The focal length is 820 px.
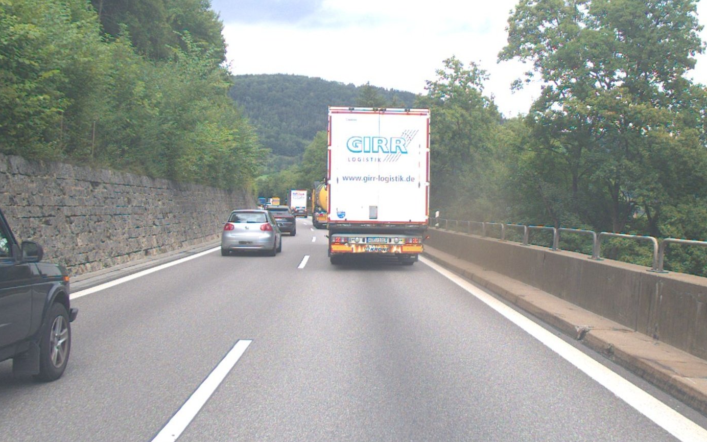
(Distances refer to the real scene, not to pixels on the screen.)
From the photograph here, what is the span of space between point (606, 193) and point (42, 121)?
2395 cm

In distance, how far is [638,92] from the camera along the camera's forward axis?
98.9 feet

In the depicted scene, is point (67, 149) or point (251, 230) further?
point (251, 230)

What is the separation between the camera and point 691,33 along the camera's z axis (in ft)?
95.0

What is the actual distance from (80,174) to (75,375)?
12.7 m

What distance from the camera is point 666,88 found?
30.7 meters

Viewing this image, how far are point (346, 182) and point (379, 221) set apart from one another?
119 centimetres

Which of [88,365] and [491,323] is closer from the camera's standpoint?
[88,365]

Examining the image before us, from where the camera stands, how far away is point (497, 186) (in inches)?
1786

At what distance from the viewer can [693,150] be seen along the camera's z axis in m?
27.0

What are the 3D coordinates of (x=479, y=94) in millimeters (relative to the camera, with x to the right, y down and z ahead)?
(8470, -8103, 55178)

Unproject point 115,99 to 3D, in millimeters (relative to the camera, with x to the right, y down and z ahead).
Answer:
(-6841, -3334, 23924)

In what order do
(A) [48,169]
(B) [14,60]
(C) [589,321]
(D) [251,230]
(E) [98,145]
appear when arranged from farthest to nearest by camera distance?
(D) [251,230] → (E) [98,145] → (A) [48,169] → (B) [14,60] → (C) [589,321]

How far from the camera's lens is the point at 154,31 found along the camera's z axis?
207ft

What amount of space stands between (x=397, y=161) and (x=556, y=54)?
13456 millimetres

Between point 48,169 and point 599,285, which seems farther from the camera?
point 48,169

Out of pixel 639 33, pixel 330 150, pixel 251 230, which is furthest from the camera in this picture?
pixel 639 33

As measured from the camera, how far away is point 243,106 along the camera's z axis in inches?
1963

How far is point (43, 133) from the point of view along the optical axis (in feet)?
57.5

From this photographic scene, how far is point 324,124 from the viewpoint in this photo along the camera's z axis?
19.9 meters

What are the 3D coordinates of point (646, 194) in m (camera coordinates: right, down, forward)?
(9.92, -0.83, 27.59)

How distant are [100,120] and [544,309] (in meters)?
14.2

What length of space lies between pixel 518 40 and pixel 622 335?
27.1 meters
